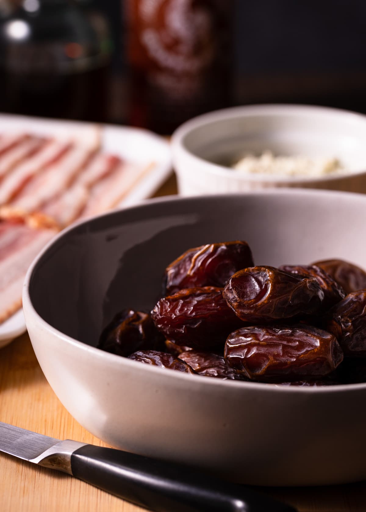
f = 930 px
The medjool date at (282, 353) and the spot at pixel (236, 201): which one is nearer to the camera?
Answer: The medjool date at (282, 353), by the look of it.
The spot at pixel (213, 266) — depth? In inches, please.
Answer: About 14.1 in from the camera.
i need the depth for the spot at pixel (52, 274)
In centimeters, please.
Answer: Roughly 36.5 cm.
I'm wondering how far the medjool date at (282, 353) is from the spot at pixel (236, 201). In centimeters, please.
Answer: Close to 10.1 cm.
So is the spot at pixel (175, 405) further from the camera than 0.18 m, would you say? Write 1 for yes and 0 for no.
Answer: 1
